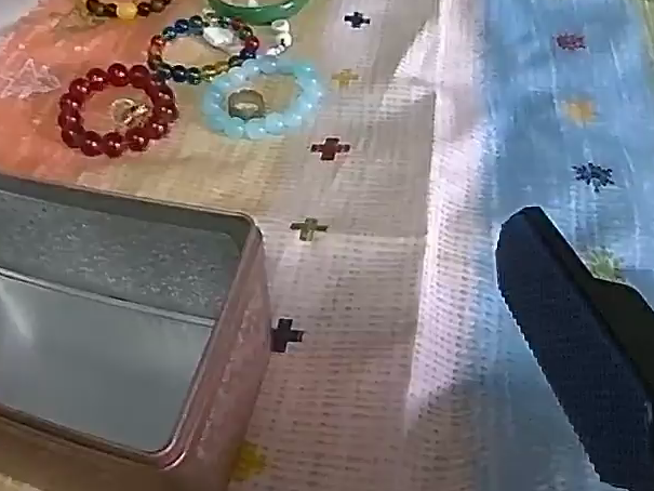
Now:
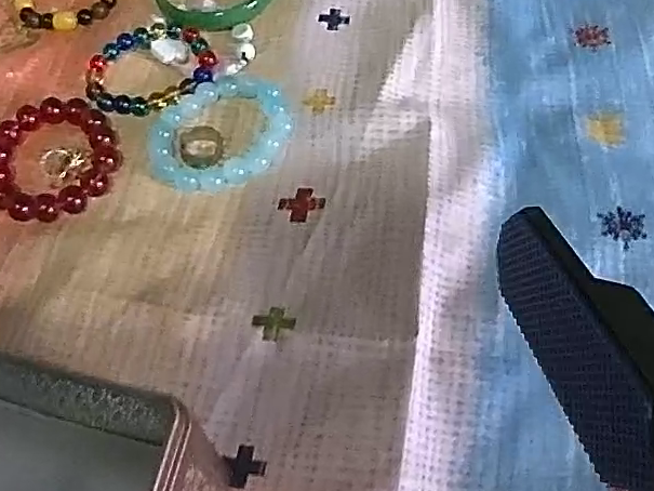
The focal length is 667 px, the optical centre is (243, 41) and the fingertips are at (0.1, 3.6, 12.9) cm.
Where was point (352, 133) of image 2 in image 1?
[371, 100]
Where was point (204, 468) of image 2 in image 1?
[250, 338]
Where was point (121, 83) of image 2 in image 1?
[178, 57]
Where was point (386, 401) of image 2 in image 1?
[403, 282]
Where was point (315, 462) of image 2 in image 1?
[345, 328]
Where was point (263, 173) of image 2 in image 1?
[298, 126]
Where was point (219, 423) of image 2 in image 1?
[263, 303]
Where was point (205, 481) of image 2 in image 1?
[251, 347]
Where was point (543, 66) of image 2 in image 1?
[529, 62]
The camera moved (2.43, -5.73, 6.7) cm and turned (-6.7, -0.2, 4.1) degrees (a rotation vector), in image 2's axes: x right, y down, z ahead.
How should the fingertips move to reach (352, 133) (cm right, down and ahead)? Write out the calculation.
Match in image 1: (371, 100)
Lens distortion: small
Corrected for the turn = (371, 100) rotated by (6.7, 0.2, -4.1) degrees = (374, 13)
Disparity in y = 13 − 133 = -120 px
Pixels from centre = 13 − 41 = -28 px
Depth = (focal length × move down − pixels from centre × move ahead) ÷ disparity = (667 × (-5.73) − (-28) × 6.7) ÷ (-120) = (-3821.91 − (-187.6)) ÷ (-120) = -3634.31 ÷ (-120) = 30.3 cm
Right of the camera = (x − centre x) × depth ÷ focal length = (352 − 243) × 30.3 ÷ 667 = 5.0 cm
Down from the camera = (y − centre y) × depth ÷ focal length = (133 − 41) × 30.3 ÷ 667 = 4.2 cm
Offset = (right, down, depth) − fingertips = (5.0, 4.2, 30.3) − (0.1, 3.6, 12.9) = (4.9, 0.6, 17.4) cm
Between the fingers? no
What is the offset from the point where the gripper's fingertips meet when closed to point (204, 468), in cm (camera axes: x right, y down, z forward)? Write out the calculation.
Match in image 1: (250, 338)
Lens distortion: too large to triangulate
Depth by eye ≈ 16.0 cm
Right of the camera ≈ -1.1 cm
Down from the camera ≈ 12.1 cm
Offset = (right, down, depth) − fingertips = (-1.1, 12.1, 16.0) − (0.1, 3.6, 12.9) = (-1.2, 8.5, 3.1) cm
Between the fingers? no
